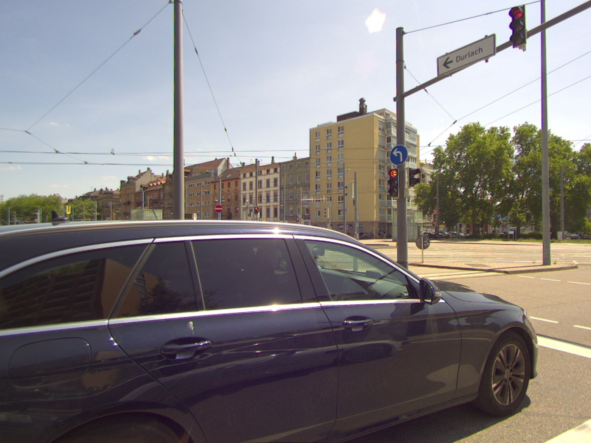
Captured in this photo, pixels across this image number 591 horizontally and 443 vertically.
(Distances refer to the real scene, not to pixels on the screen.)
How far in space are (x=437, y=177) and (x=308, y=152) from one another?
1058 inches

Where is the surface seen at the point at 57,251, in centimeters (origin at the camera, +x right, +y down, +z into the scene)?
(-107, 13, 162)

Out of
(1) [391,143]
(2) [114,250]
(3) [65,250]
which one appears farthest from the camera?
(1) [391,143]

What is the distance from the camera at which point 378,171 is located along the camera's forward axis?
7086 cm

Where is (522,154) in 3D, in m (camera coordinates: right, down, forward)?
(37.94, -10.64, 61.52)

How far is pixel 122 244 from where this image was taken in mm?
1728

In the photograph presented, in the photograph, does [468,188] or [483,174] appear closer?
[483,174]

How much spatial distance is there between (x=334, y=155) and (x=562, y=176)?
38906mm

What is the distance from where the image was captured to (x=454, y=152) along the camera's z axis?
71.6 metres

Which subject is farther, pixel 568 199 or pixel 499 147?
pixel 568 199

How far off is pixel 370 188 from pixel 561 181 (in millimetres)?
30456

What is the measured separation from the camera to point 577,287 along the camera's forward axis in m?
9.14

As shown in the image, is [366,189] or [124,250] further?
[366,189]

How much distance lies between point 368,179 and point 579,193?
36.8 m

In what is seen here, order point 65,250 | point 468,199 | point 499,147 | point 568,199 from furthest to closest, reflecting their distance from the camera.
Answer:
1. point 568,199
2. point 468,199
3. point 499,147
4. point 65,250

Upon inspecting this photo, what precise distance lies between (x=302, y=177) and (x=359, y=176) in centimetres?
1462

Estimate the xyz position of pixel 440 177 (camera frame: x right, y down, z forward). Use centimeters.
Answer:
(2647, -771, 6706)

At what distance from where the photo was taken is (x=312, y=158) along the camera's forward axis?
78.0 m

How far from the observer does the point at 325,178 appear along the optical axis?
75.7 meters

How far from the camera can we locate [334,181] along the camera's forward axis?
7405 centimetres

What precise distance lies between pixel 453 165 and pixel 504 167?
9.53 meters

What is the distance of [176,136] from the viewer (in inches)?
357

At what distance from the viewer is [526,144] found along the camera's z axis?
2487 inches
